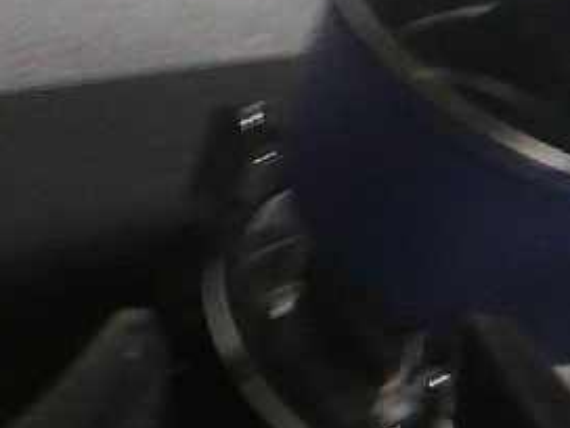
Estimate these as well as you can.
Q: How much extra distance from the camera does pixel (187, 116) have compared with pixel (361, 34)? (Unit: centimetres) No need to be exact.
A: 18
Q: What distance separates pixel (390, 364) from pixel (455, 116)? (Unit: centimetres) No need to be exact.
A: 12
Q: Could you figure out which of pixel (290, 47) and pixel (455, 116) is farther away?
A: pixel (290, 47)
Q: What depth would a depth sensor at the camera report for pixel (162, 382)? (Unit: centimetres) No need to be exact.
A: 12
